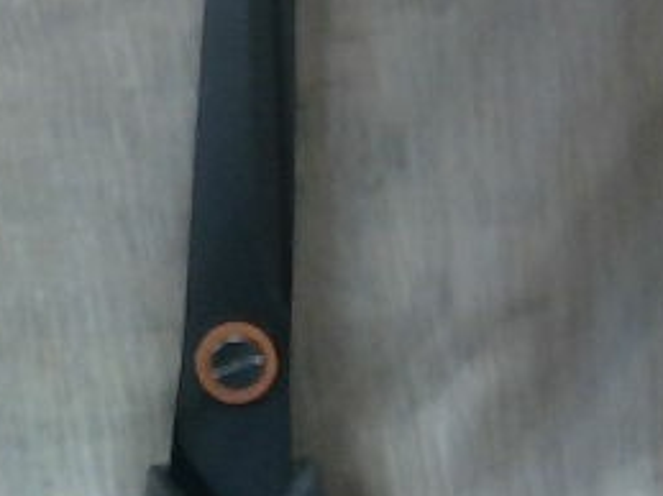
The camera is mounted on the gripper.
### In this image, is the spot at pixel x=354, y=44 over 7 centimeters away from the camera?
Yes.

